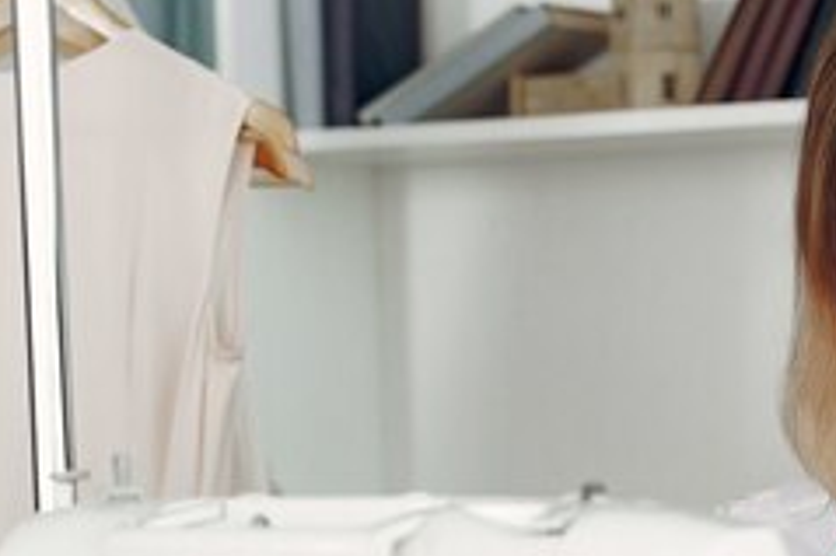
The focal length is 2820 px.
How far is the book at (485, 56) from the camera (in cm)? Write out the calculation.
Endpoints: (359, 121), (607, 14)
True span ~ 33.2 cm
Apparent span = sqrt((607 - 359)**2 + (121 - 14)**2) = 270 px
Depth = focal length * true span / apparent span = 2820 * 33.2 / 270 = 346.8 cm
